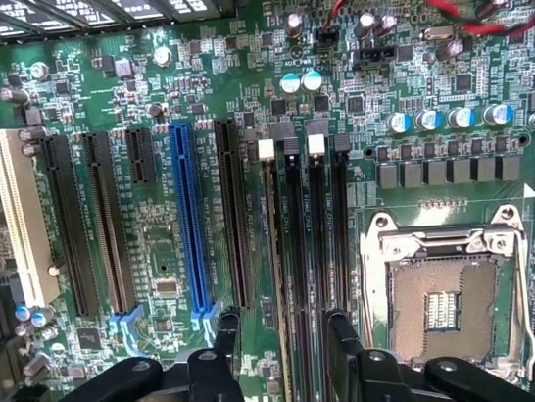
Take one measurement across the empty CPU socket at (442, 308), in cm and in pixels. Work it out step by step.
Real span ≈ 4.7 cm
Opposite edges: (393, 310), (492, 308)
Span in the image = √((492 − 393)² + (310 − 308)²) = 99 px
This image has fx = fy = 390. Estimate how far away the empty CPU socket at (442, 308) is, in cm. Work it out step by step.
Depth = focal length × real span / span in the image = 390 × 4.7 / 99 = 18.5 cm
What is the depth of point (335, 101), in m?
0.169
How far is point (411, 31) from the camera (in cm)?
16.1
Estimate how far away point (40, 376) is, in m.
0.210
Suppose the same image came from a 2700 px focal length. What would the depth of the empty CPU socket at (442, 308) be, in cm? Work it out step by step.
Depth = focal length × real span / span in the image = 2700 × 4.7 / 99 = 128.2 cm
